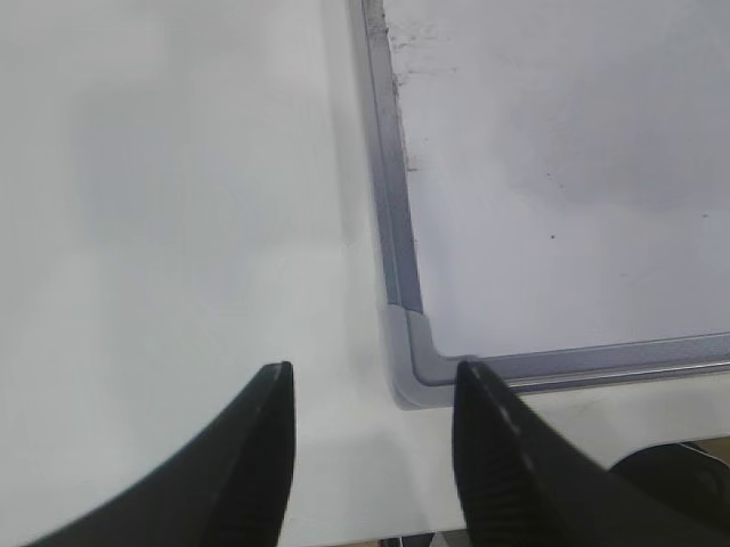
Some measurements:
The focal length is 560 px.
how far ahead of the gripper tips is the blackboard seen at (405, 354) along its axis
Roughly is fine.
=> 13 cm
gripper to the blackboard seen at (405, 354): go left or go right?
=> right
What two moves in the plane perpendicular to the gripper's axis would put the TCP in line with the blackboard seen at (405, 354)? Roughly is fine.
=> right by 2 cm / down by 6 cm
